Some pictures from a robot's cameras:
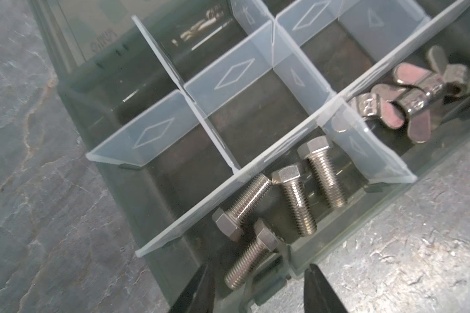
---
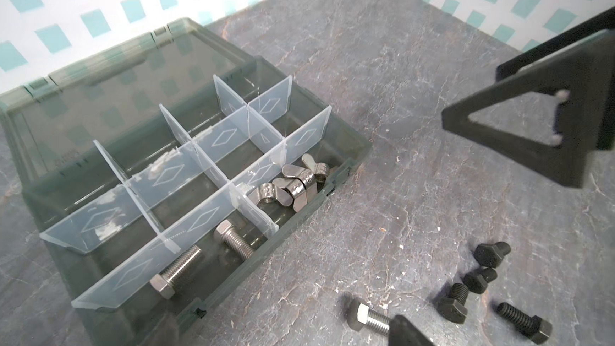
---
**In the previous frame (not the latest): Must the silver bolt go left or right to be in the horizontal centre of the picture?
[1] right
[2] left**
[2] left

